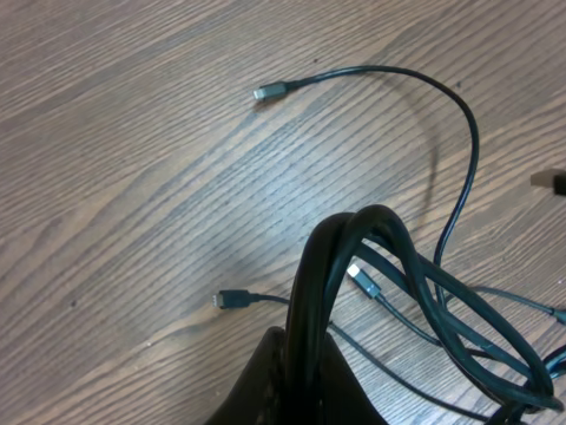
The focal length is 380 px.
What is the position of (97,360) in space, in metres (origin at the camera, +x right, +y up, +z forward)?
(-0.141, -0.113, 0.299)

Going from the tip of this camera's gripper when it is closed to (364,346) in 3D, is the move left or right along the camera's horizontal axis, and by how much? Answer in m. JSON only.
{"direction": "right", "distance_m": 0.061}

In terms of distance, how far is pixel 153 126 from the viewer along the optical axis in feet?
1.058

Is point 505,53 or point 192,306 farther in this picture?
point 505,53

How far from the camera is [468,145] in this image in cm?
32.7

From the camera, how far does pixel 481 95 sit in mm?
333

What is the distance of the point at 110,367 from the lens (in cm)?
29.8

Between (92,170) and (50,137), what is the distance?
44mm

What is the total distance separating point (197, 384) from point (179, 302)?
0.209ft

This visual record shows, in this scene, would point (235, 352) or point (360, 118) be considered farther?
point (360, 118)

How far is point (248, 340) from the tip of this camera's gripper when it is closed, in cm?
22.1

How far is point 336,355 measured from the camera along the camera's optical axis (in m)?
0.077

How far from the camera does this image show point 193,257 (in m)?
0.310

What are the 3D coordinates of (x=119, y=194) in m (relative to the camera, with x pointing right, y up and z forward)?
(-0.130, 0.015, 0.315)

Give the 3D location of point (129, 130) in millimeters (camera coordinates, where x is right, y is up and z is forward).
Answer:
(-126, 67, 321)

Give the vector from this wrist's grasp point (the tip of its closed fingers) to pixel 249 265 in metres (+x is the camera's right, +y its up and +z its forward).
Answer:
(-0.031, -0.008, 0.215)

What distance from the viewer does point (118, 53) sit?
0.329 metres

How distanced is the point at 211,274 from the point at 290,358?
0.246 meters

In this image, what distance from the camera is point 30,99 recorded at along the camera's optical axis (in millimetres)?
323

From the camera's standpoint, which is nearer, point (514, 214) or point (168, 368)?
point (168, 368)

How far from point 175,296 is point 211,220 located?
6.6 cm

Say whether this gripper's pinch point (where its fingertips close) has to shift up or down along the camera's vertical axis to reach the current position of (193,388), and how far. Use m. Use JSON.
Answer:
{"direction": "down", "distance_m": 0.102}

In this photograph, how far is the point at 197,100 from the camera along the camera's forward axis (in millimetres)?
326

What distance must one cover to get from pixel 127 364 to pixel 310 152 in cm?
22.0

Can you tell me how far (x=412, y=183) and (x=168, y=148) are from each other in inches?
8.12
